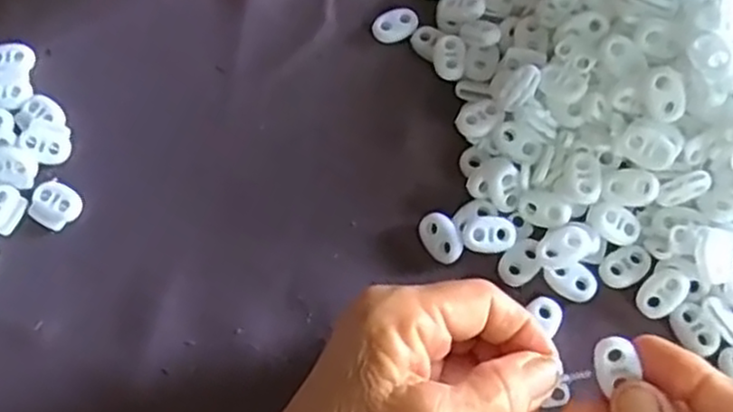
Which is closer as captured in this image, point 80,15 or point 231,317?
point 231,317

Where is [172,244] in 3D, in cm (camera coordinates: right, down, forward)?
(-8.4, 1.6, 31.6)

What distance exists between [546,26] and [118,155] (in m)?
0.201

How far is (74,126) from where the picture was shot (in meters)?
0.339

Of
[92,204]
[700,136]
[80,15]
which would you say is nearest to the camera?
[700,136]

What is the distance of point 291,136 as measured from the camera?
0.335 metres

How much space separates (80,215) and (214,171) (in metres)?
0.062

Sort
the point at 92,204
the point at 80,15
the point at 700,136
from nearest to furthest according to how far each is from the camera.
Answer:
the point at 700,136
the point at 92,204
the point at 80,15

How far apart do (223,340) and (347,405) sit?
89 mm

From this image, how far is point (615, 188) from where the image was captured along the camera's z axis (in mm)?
298

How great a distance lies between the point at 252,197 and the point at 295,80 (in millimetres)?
63

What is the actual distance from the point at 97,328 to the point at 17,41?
15.2 centimetres

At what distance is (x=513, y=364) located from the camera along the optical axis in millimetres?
247

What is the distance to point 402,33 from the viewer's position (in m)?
0.350

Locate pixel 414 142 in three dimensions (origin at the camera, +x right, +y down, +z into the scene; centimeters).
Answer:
(2.2, -2.9, 32.9)

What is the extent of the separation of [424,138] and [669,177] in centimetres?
10.5

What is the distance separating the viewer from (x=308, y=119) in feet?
1.108

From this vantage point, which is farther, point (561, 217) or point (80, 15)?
point (80, 15)

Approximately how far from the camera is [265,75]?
34.6 cm

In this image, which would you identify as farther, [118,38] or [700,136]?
[118,38]

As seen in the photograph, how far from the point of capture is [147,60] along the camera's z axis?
34.9 centimetres

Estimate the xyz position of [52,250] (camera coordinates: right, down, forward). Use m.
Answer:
(-0.137, 0.019, 0.319)

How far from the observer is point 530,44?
0.325m
